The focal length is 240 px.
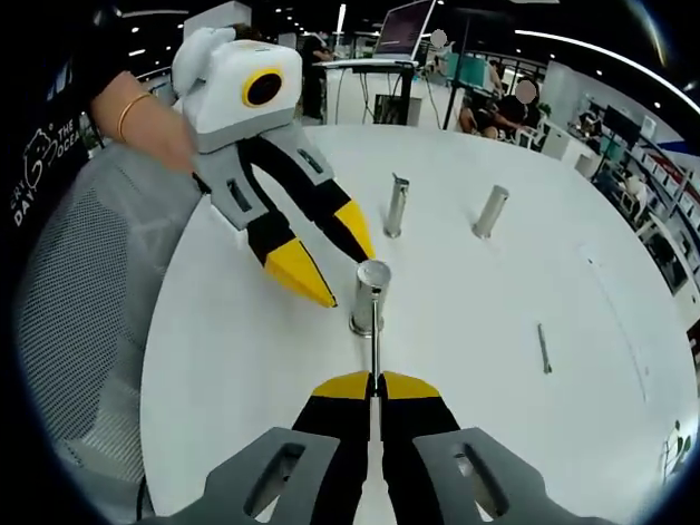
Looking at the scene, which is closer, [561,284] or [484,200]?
[561,284]

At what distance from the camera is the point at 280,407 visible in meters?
0.135

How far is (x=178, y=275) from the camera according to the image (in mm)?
205

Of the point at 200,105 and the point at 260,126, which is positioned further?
the point at 260,126

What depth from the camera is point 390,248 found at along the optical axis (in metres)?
0.233

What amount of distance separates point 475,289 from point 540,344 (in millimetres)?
89

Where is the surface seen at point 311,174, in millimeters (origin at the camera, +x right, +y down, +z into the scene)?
(-27, -60, 154)

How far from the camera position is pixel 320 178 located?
156 millimetres

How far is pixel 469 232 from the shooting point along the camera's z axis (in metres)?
0.255

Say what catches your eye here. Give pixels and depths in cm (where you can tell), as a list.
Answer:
- thin cotter pin (373, 334)
- upright metal pin (368, 294): 13.3 cm

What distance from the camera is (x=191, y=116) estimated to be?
9.7 cm

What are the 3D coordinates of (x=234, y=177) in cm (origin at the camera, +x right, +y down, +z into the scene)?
(-7.2, -5.2, 12.8)

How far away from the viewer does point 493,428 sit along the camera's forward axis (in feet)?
0.386

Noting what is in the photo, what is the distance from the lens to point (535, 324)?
17.3cm

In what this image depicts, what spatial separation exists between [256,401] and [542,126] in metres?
3.918

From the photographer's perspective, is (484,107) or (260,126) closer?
(260,126)

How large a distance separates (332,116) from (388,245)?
1.974 m

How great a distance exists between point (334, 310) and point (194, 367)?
0.129m
